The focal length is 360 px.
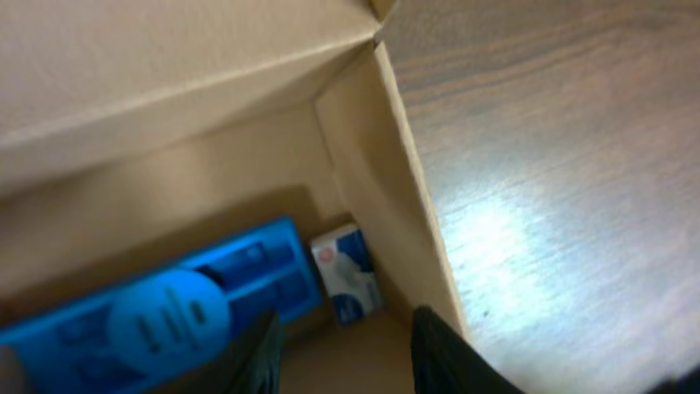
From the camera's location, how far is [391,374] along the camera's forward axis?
0.523 ft

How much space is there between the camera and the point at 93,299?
0.530 feet

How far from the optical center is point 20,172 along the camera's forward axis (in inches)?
4.79

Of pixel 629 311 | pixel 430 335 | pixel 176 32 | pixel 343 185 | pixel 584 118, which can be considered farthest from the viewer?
pixel 629 311

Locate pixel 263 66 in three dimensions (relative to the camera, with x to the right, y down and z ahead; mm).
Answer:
(-26, -39, 104)

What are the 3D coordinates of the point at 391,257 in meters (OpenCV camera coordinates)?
(0.020, 0.029, 0.173)

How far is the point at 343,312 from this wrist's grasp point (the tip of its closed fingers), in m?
0.12

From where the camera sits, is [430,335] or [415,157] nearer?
[430,335]

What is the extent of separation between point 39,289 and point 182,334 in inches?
3.03

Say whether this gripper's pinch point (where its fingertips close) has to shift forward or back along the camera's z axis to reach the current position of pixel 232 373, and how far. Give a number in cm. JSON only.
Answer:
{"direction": "back", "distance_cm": 3.4}

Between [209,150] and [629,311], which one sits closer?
[209,150]

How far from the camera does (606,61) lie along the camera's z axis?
265 millimetres

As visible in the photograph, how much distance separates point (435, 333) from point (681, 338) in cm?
39.4

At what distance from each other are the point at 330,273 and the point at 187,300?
0.07 metres

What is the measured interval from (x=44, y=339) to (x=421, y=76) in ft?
0.79

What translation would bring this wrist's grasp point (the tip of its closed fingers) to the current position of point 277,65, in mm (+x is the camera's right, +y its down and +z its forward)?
(-21, -73, 10)

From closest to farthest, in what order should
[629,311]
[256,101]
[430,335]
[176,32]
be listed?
[430,335], [176,32], [256,101], [629,311]

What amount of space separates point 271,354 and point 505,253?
0.717ft

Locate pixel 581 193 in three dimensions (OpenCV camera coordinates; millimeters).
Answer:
(178, -4, 272)

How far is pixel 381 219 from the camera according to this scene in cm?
16.7

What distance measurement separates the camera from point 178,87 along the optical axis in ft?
0.32

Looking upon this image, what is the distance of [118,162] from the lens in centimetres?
17.7

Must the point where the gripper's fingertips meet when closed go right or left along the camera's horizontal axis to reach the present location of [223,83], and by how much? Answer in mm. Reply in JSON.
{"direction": "left", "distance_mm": 37}

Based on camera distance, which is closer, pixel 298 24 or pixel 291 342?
pixel 298 24

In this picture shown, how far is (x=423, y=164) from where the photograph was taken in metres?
0.23

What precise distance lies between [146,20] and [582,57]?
0.28 m

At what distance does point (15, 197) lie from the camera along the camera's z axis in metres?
0.17
